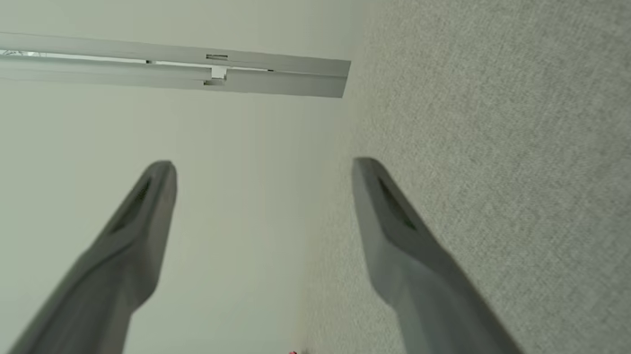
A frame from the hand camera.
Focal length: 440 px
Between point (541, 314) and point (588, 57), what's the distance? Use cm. 9.7 cm.
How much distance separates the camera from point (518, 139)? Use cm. 19.8 cm.
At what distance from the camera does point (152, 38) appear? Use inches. 26.5 in.
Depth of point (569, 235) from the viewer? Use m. 0.176 m.
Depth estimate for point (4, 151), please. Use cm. 74.7 cm.
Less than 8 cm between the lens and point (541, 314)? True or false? False.
